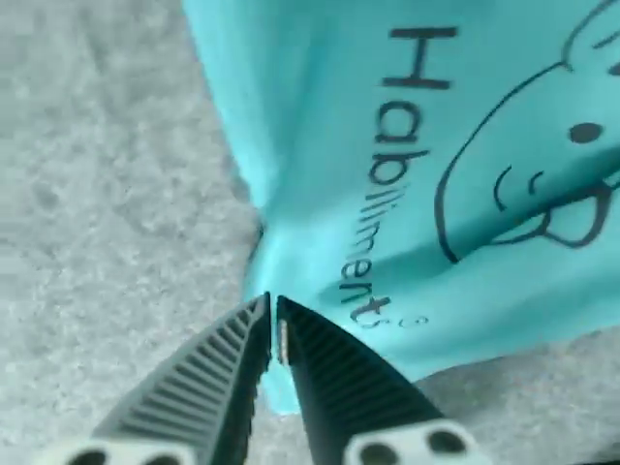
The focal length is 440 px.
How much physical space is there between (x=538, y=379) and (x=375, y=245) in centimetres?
13.0

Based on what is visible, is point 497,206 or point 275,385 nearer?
point 497,206

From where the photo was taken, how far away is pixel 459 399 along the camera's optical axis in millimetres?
235

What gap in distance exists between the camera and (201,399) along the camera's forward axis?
8.6cm

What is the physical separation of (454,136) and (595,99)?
0.049 metres

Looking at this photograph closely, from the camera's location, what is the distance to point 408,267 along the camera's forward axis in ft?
0.604

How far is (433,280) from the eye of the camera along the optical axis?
0.185 m

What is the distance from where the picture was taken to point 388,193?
16.7 cm

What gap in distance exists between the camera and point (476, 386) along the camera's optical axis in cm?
23.1

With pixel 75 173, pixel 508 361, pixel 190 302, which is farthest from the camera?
pixel 508 361

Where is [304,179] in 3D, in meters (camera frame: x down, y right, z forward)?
(-0.020, -0.001, 0.161)

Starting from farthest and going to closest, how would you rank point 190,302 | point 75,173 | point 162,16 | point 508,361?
point 508,361 > point 190,302 > point 75,173 > point 162,16

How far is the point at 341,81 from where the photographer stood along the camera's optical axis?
145 mm

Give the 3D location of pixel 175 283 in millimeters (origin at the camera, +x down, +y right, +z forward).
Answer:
(21, -56, 185)

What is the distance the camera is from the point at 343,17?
136 millimetres

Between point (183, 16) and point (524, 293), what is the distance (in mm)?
168

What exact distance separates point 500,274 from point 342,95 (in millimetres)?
100

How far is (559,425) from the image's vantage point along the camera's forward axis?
254 millimetres

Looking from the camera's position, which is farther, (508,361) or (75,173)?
(508,361)

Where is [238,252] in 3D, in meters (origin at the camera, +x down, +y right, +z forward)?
(0.007, -0.029, 0.180)

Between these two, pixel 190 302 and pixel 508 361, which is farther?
pixel 508 361

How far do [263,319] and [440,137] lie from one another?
92 millimetres

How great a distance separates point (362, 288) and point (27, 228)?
0.134 m
